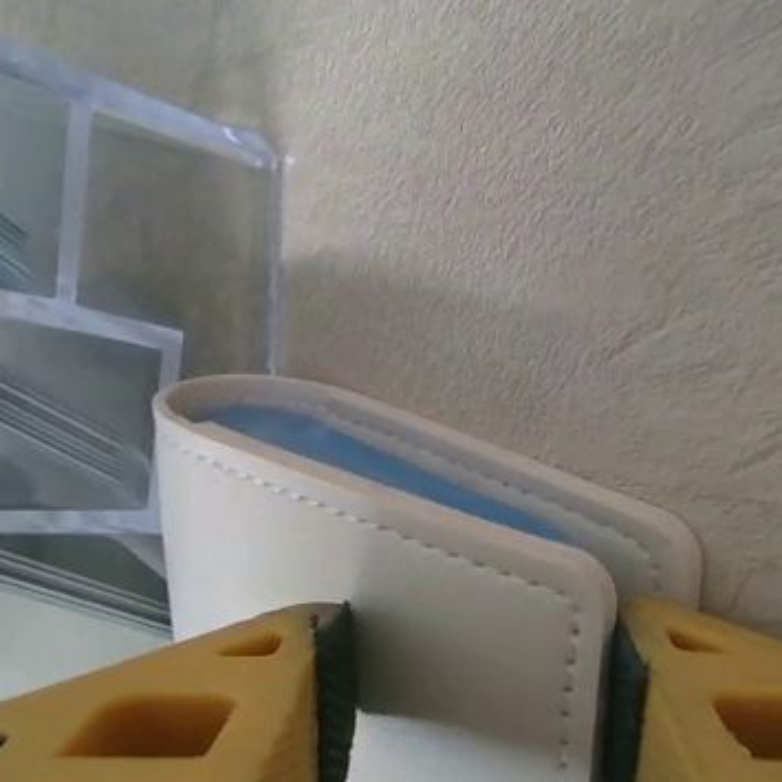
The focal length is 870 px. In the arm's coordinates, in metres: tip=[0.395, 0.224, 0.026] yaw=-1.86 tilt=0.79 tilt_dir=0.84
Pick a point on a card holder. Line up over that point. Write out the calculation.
Card holder: pixel (410, 529)
Spot straight below the gripper: (477, 638)
Error right in the image ≈ 0.000 m
Error up in the image ≈ 0.015 m
Image right, in the arm's axes = (cos(yaw), sin(yaw)) = (cos(-1.86), sin(-1.86)) = (-0.285, -0.958)
Image up, in the arm's axes = (-sin(yaw), cos(yaw)) = (0.958, -0.285)
Move = error right × image right + error up × image up = 0.000 × (-0.285, -0.958) + 0.015 × (0.958, -0.285) = (0.014, -0.004) m
New position = tip + move = (0.395, 0.224) + (0.014, -0.004) = (0.409, 0.220) m
Distance to move = √(0.014² + (-0.004)²) = 0.015 m
Lined up before moving (within 0.02 m)? 0.015 < 0.02, so yes
